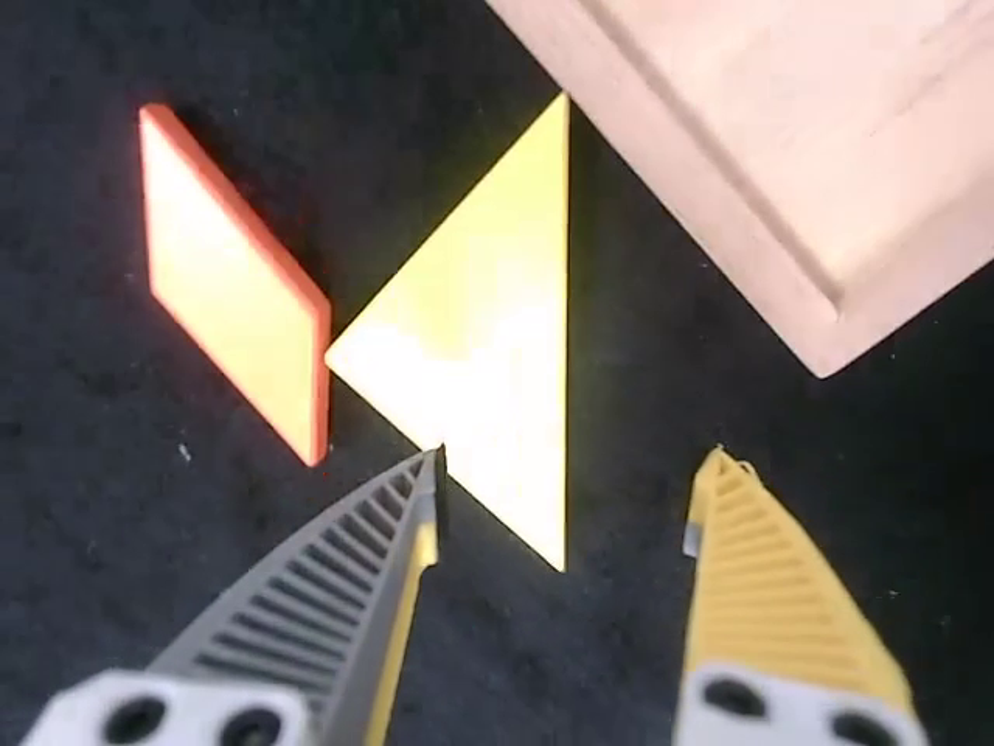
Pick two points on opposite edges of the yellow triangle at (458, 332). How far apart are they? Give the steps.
Physical size ~ 4.6 cm
Edge pixels: (344, 331), (566, 333)
Size in the image = sqrt((566 - 344)**2 + (333 - 331)**2) = 222 px
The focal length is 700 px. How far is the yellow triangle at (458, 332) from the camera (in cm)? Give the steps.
Depth = focal length * physical size / size in the image = 700 * 4.6 / 222 = 14.5 cm
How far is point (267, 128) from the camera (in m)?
0.137
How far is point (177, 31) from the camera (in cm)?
13.3
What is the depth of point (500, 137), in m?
0.133
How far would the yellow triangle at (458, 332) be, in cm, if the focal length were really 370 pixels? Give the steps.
Depth = focal length * physical size / size in the image = 370 * 4.6 / 222 = 7.7 cm
